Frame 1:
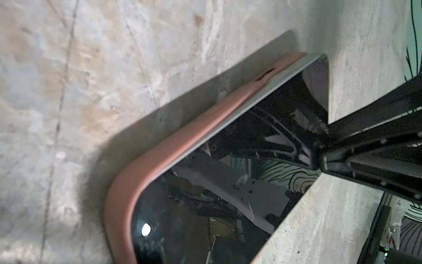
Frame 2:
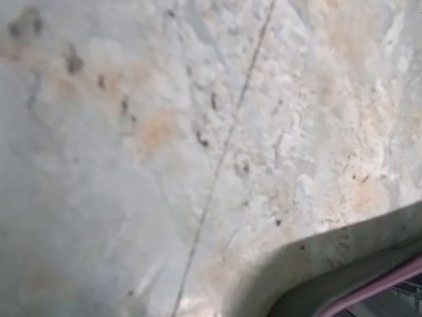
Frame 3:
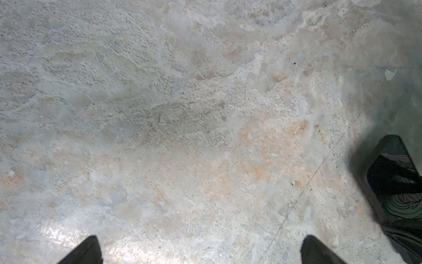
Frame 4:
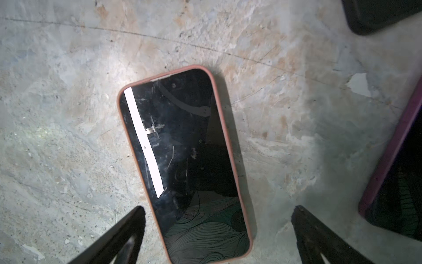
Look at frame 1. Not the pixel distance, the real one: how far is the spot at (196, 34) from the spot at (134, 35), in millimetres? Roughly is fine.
30 mm
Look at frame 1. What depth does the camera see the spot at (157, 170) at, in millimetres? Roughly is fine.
84 mm
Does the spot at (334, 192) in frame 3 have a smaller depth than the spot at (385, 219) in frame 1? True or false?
true
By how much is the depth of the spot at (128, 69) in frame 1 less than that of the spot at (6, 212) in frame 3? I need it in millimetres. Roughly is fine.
67 mm
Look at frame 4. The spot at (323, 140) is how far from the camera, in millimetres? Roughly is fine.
120 mm
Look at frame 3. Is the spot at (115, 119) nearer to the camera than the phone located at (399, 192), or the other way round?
the spot at (115, 119)
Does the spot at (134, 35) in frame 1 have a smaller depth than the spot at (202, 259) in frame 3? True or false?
true
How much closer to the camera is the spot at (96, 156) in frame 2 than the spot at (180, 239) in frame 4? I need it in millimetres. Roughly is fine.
58 mm
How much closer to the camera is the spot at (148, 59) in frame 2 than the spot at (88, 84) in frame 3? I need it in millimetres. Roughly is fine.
104 mm
